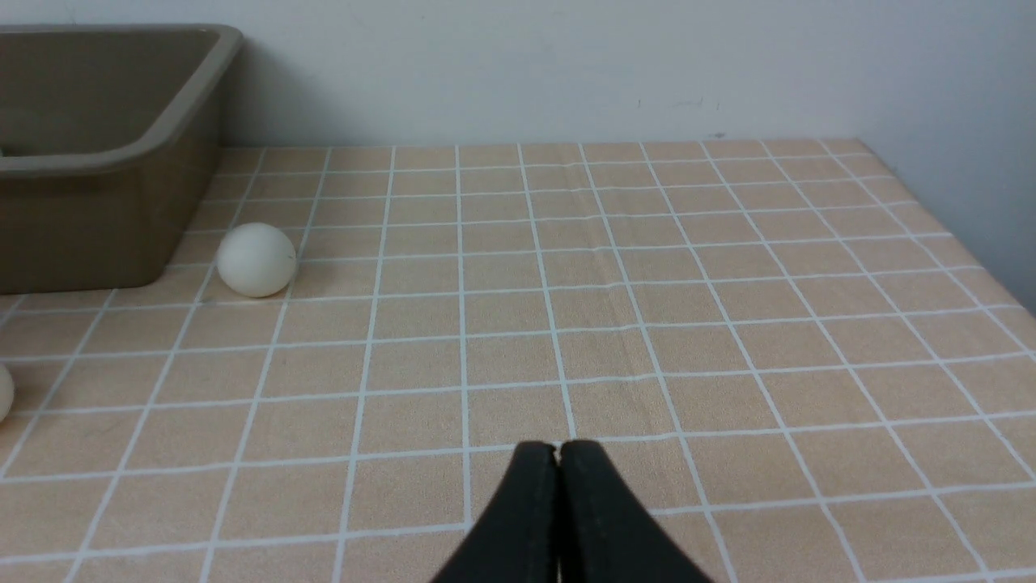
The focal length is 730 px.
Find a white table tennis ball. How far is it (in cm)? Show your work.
Location: (256, 249)
Opposite edges: (256, 223), (256, 297)
Apparent size = 297 - 223 = 74 px
True size ≈ 4.0 cm
Distance = focal length × true size / apparent size = 730 × 4.0 / 74 = 39.5 cm
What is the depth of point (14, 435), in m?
0.330
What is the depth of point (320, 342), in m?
0.382
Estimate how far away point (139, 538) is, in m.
0.287
